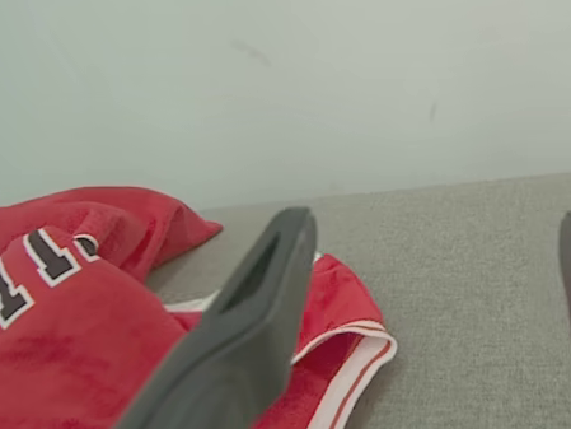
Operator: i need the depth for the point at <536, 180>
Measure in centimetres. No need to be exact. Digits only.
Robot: 39
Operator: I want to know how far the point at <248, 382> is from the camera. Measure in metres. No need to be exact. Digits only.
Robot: 0.09
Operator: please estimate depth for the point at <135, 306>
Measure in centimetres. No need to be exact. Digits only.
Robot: 26
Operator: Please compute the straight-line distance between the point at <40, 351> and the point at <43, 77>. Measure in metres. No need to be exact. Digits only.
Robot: 0.51
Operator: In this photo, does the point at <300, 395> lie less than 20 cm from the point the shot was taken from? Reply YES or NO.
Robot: NO.
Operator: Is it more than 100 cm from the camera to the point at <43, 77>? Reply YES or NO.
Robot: NO.
